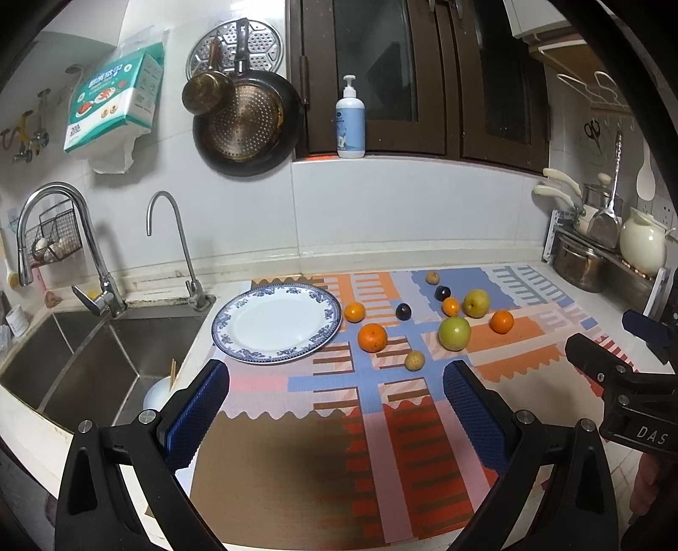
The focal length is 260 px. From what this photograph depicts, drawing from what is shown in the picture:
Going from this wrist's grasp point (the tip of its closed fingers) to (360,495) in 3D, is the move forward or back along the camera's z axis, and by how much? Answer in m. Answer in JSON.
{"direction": "forward", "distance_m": 0.053}

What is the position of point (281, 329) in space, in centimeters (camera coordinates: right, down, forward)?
(-8.7, 6.7, 40.6)

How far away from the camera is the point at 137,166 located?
42.2cm

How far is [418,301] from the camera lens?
46.5 cm

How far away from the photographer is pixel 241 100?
14.24 inches

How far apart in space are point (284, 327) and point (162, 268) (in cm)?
39.6

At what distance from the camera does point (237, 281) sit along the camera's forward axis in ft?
1.866

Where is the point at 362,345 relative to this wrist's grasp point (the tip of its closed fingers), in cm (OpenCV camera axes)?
(3.7, 4.3, 21.9)

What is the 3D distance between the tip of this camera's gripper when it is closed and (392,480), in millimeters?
170

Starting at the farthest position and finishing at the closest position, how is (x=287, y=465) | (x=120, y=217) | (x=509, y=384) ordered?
(x=120, y=217)
(x=509, y=384)
(x=287, y=465)

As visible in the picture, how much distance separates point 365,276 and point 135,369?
2.190 ft

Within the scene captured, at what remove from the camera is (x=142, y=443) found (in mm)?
49

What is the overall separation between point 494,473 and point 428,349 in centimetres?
20.5

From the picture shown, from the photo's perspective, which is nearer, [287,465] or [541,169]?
[287,465]

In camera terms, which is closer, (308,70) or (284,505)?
(284,505)

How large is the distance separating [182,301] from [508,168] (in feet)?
2.983

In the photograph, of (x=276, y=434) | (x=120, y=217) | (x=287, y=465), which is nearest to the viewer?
(x=287, y=465)

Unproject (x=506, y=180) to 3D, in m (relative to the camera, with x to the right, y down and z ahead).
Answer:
(0.427, -0.269, 0.510)

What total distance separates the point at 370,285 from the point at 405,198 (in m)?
0.204

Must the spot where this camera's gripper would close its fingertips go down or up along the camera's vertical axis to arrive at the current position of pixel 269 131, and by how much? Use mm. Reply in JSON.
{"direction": "up", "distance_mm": 319}

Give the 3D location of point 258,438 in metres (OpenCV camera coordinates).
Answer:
(-0.084, 0.163, 0.242)

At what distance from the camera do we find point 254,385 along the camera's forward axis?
12.15 inches

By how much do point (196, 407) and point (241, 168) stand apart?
0.481 meters

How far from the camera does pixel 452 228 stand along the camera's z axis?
0.568m

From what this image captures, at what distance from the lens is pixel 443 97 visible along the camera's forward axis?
18.58 inches

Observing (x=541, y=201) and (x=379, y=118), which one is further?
(x=541, y=201)

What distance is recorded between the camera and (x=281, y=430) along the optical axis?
0.823 feet
